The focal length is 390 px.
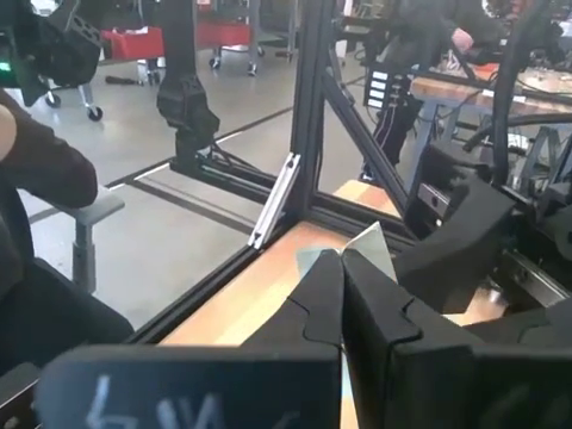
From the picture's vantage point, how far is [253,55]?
202.17 inches

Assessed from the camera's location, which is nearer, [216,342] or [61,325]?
[216,342]

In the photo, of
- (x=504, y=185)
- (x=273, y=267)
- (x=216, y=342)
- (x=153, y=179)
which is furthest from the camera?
(x=153, y=179)

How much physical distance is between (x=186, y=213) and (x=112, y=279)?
0.684m

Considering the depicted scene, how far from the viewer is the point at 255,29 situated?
4.851 metres

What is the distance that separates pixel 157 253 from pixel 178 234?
202 mm

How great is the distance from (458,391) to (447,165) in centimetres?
19.4

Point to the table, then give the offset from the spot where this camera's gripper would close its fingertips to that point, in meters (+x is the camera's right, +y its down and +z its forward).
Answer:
[224,303], offset (-0.089, 0.089, 0.362)

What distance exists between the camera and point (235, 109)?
13.449 ft

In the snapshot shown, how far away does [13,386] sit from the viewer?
0.300 metres

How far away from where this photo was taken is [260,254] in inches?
21.98

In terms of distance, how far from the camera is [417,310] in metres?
0.070

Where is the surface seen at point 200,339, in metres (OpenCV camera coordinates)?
(-0.092, 0.135, 0.422)

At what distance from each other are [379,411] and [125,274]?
2.023 metres

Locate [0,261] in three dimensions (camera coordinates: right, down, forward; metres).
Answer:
(-0.483, 0.080, 0.669)

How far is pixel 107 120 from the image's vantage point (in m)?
3.708

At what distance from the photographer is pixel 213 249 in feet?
6.991

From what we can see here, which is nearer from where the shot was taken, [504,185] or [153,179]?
[504,185]
